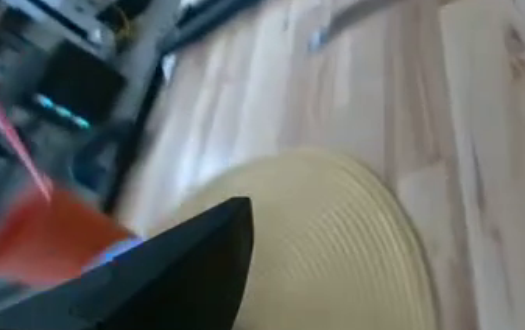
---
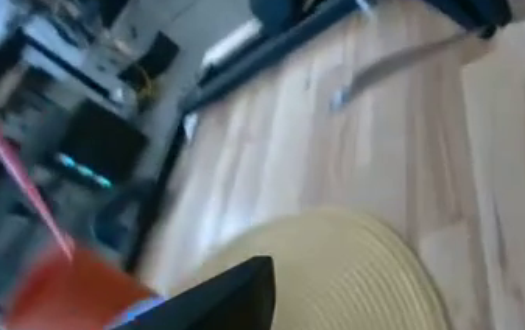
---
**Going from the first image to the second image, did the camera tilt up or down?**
up

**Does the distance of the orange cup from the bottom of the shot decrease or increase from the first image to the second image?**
decrease

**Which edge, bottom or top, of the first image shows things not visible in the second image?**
bottom

